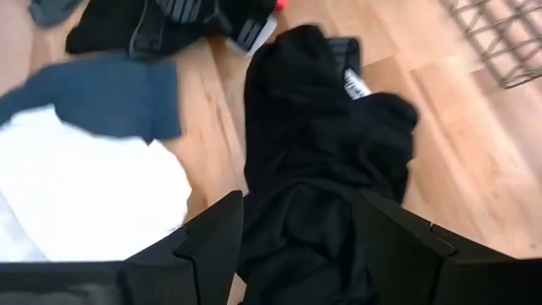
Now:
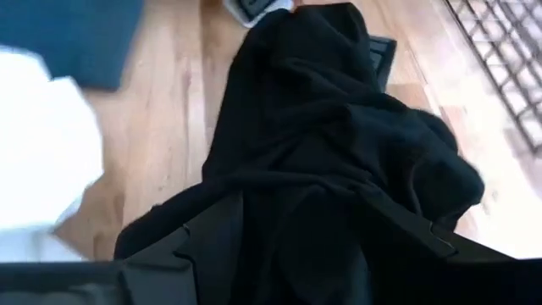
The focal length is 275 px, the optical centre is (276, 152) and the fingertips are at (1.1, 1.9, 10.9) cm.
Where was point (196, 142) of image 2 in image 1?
[236, 153]
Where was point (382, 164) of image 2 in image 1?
[342, 150]
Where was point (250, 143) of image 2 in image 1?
[265, 153]
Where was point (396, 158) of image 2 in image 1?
[350, 145]
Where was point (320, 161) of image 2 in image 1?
[305, 160]
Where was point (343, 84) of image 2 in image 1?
[314, 96]
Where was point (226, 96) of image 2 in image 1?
[246, 120]
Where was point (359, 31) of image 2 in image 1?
[319, 49]
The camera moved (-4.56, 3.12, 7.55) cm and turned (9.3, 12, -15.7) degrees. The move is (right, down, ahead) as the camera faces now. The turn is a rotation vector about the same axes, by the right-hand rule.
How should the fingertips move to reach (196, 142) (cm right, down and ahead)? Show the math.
Match in image 1: (236, 153)
Lens distortion: small
Corrected for the turn = (236, 153) rotated by (-9.3, -12, 15.7) degrees = (169, 179)
Parallax in y = 179 - 142 = 37 px
Pixels from centre = 179 - 152 = 27 px
Depth = (focal length * move down - pixels from centre * move ahead) / parallax = (275 * 3.12 - 27 * 7.55) / 37 = (858 - 203.85) / 37 = 654.15 / 37 = 17.7 cm
Right of the camera = (x - centre x) * depth / focal length = (196 - 276) * 17.7 / 275 = -5.1 cm
Down from the camera = (y - centre y) * depth / focal length = (142 - 152) * 17.7 / 275 = -0.6 cm
Offset = (right, down, depth) - fingertips = (-5.1, -0.6, 17.7) - (1.1, 1.9, 10.9) = (-6.2, -2.5, 6.8) cm
Would the fingertips close on that exact spot? no
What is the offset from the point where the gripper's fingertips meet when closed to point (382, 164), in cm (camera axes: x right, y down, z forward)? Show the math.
Match in image 1: (342, 150)
Lens distortion: small
Corrected for the turn = (342, 150) rotated by (-9.3, -12, 15.7) degrees = (276, 204)
Parallax in x = 276 - 382 = -106 px
Pixels from centre = 276 - 276 = 0 px
Depth = (focal length * move right - pixels from centre * move ahead) / parallax = (275 * (-4.56) - 0 * 7.55) / (-106) = (-1254 - 0) / (-106) = -1254 / (-106) = 11.8 cm
Right of the camera = (x - centre x) * depth / focal length = (382 - 276) * 11.8 / 275 = 4.5 cm
Down from the camera = (y - centre y) * depth / focal length = (164 - 152) * 11.8 / 275 = 0.5 cm
Offset = (right, down, depth) - fingertips = (4.5, 0.5, 11.8) - (1.1, 1.9, 10.9) = (3.4, -1.4, 0.9) cm
Would the fingertips close on that exact spot? maybe
